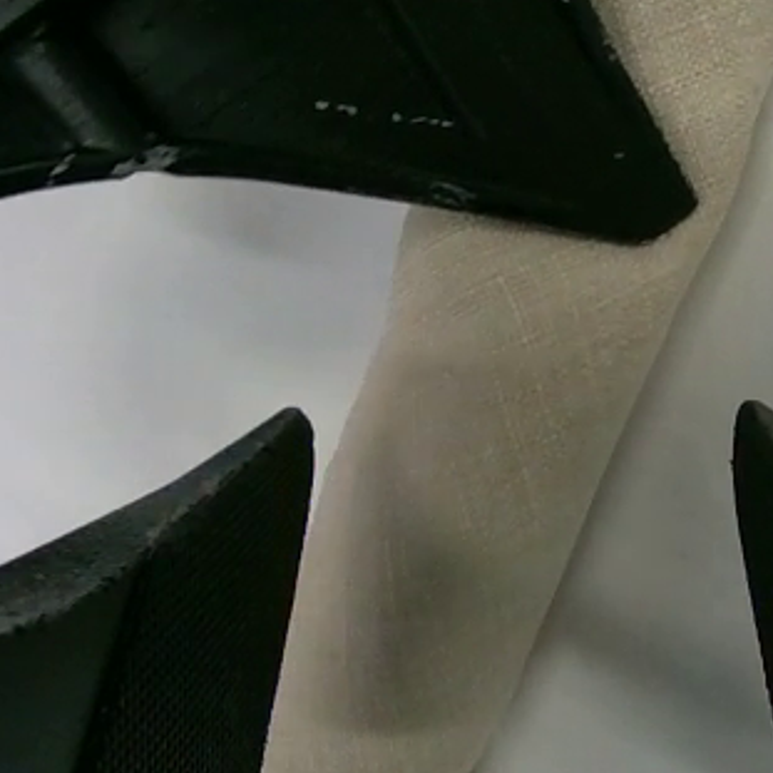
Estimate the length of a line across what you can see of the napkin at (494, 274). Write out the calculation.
True size ≈ 4.7 cm
Endpoints: (401, 240), (665, 337)
Size in pixels = √((665 − 401)² + (337 − 240)²) = 281 px
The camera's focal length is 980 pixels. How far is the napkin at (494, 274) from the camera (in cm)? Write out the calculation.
Distance from the camera = focal length × true size ÷ size in pixels = 980 × 4.7 ÷ 281 = 16.4 cm
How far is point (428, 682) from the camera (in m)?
0.166
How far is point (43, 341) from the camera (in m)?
0.316
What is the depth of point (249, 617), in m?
0.116
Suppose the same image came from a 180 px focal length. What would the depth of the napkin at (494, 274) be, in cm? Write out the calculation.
Distance from the camera = focal length × true size ÷ size in pixels = 180 × 4.7 ÷ 281 = 3.0 cm
